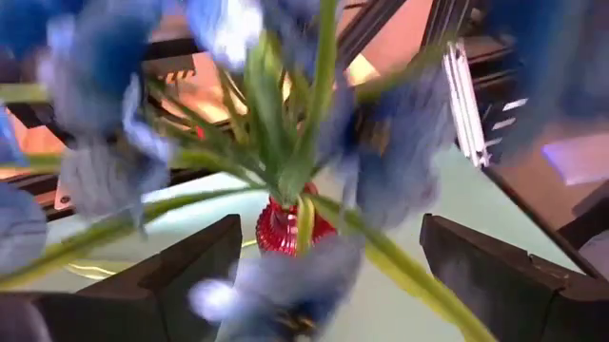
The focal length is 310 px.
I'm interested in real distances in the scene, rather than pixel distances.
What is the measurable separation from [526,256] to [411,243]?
9.25 inches

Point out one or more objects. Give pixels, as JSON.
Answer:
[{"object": "small red ribbed glass vase", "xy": [284, 228]}]

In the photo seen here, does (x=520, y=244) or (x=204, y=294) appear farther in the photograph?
(x=520, y=244)

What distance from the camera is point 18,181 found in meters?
0.333

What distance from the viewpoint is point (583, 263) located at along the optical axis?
0.916 ft

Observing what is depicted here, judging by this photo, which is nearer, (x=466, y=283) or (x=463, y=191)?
(x=466, y=283)

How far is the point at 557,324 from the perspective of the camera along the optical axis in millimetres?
57

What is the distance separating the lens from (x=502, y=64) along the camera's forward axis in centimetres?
46.5

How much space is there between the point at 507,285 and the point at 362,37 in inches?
11.17

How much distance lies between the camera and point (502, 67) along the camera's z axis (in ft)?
1.501

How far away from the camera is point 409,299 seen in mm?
263

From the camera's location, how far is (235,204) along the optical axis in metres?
0.320

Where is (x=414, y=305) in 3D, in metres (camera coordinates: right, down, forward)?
(0.091, 0.112, 0.259)

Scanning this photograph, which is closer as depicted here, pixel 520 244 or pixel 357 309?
pixel 357 309

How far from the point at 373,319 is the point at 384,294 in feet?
0.077

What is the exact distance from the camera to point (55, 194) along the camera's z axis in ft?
1.060

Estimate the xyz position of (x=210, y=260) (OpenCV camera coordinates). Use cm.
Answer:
(-2.5, 2.2, 7.9)

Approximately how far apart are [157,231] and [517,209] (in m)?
0.366
